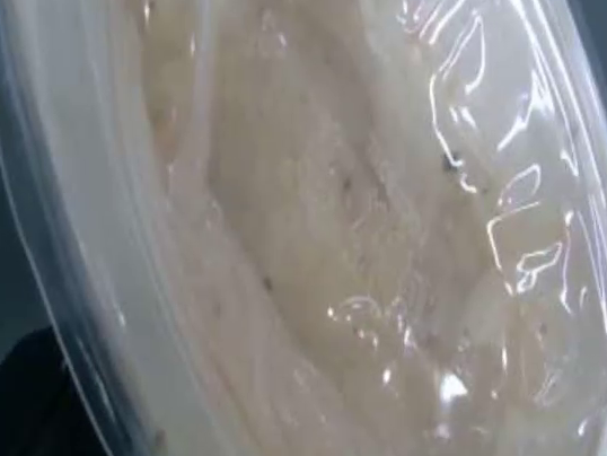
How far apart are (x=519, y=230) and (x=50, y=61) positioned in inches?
5.77

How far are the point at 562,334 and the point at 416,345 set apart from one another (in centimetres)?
4.8

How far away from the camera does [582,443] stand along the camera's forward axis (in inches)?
6.47

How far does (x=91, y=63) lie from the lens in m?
0.074

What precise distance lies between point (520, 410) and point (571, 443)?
0.017 metres

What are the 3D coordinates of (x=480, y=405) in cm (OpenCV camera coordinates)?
(5.5, 4.1, 16.8)

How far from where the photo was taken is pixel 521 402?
168 millimetres

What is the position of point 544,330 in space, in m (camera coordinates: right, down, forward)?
(0.078, 0.025, 0.171)

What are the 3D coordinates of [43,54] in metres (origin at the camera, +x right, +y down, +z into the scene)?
(-0.032, -0.016, 0.069)

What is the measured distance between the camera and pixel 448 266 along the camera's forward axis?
0.572ft

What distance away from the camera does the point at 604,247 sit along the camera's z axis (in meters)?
0.163

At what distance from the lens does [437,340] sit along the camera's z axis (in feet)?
0.557

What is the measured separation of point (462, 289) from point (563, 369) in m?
0.037

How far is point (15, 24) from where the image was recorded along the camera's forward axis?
0.067 m

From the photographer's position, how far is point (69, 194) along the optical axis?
0.072 m

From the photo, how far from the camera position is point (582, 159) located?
161 millimetres
